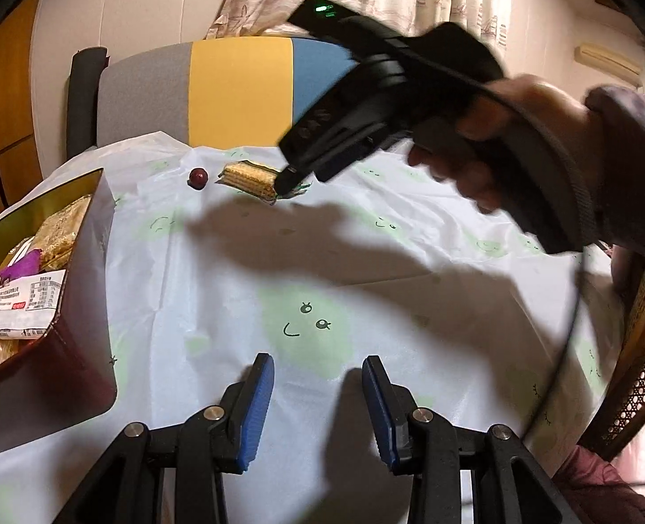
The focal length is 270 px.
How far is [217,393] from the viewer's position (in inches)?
4.11

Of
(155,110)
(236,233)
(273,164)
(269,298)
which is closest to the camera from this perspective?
(269,298)

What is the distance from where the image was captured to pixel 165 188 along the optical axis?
27.5 cm

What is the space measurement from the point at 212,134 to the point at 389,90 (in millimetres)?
915

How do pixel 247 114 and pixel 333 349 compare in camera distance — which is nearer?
pixel 333 349

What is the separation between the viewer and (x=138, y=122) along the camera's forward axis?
2.248 ft

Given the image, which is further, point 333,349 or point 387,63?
point 333,349

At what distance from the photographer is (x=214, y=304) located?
14.8 cm

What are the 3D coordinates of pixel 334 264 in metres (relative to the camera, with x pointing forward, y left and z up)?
(0.191, -0.008, -0.002)

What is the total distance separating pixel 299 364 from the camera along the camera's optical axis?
123 millimetres

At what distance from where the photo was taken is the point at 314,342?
5.31 inches

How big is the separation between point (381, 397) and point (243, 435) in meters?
0.05

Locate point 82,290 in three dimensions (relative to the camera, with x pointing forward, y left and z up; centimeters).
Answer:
(9.3, 11.4, -1.0)

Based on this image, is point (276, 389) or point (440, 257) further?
point (440, 257)

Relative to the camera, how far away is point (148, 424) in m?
0.08

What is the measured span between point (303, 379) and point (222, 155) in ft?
1.22

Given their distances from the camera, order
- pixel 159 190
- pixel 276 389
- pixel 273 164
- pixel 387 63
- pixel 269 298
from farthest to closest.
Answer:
pixel 273 164 > pixel 159 190 > pixel 269 298 > pixel 276 389 > pixel 387 63

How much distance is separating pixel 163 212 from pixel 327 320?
0.20 meters

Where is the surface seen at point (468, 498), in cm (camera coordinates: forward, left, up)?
(7.0, -6.4, -9.7)

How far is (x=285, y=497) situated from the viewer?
0.238 ft

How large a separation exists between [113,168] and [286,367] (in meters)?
0.48

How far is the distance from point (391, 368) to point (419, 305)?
0.06 meters

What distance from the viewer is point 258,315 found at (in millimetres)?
145
